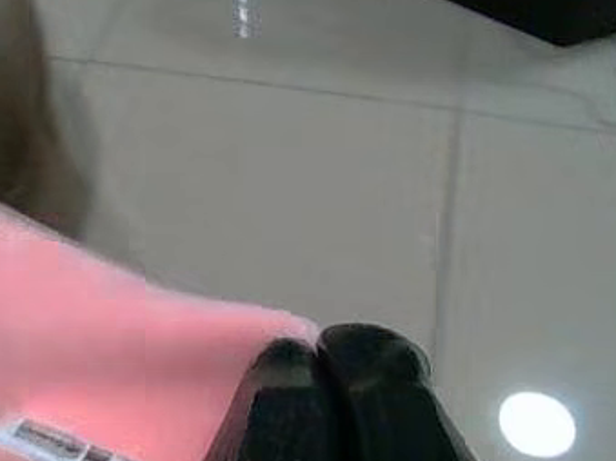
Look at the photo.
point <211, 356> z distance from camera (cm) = 10.9
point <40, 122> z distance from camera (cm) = 80.6
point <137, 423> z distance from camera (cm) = 10.7
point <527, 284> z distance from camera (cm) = 89.4
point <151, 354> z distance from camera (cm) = 11.2
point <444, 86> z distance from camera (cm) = 109.2
